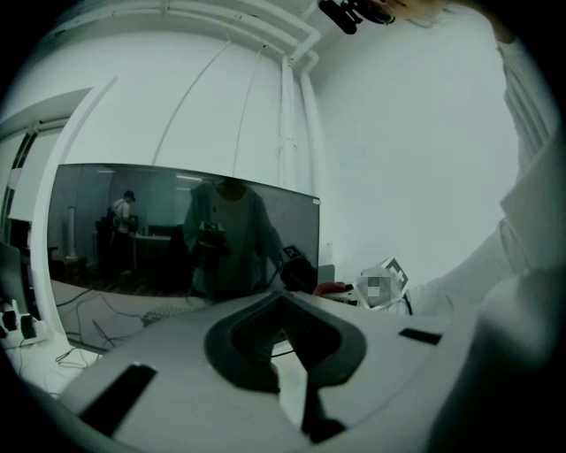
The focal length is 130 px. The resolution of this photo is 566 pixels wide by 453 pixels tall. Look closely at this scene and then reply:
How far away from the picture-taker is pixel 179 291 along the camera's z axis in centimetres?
17.3

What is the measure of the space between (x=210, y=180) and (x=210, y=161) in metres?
0.330

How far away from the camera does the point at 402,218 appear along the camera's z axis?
50.3cm

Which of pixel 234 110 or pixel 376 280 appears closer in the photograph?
pixel 376 280

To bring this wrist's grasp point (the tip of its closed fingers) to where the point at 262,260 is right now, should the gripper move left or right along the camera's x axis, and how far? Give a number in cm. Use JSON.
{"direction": "left", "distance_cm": 4.7}

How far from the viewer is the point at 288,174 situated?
1.688 feet

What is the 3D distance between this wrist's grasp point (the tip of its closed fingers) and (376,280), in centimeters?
16.6

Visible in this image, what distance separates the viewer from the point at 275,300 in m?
0.097

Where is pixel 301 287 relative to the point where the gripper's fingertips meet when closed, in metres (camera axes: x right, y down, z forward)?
(0.037, 0.093, 0.187)

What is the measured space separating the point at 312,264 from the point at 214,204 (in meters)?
0.255

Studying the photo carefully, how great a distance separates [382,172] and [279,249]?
70.4 centimetres

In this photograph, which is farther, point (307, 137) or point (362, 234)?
point (307, 137)

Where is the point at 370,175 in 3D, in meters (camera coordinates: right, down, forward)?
(0.494, -0.281, 0.639)

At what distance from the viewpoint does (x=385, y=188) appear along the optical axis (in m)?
0.576

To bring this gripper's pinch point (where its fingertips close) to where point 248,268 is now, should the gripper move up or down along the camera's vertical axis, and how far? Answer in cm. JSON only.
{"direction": "down", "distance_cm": 2.6}

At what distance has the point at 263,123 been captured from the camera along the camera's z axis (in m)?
0.606

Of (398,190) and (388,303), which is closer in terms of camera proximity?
(388,303)

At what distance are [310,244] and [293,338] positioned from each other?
246 mm

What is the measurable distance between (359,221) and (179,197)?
2.557ft

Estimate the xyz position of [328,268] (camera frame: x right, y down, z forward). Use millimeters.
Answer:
(185, 170, 504)

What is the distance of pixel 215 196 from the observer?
216 millimetres

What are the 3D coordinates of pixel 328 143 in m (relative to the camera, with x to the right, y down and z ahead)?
(0.348, -0.617, 0.882)

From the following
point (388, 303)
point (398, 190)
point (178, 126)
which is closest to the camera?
point (388, 303)

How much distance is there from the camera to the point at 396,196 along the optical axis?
0.529 m

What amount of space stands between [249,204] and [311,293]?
260 mm

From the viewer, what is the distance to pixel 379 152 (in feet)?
1.943

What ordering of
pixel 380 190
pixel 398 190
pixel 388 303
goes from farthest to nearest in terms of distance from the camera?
pixel 380 190, pixel 398 190, pixel 388 303
